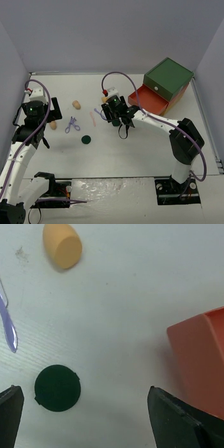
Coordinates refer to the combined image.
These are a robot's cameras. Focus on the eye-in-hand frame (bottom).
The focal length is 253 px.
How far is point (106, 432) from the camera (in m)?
0.296
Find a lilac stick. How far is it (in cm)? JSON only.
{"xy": [0, 306], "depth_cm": 28.1}
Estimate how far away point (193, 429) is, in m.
0.083
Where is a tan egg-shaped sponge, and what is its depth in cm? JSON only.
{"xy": [61, 243], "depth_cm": 26.5}
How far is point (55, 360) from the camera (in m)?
0.290
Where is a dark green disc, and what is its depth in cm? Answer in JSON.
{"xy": [57, 388], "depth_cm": 28.6}
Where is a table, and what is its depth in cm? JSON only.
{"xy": [105, 281], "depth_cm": 31.0}
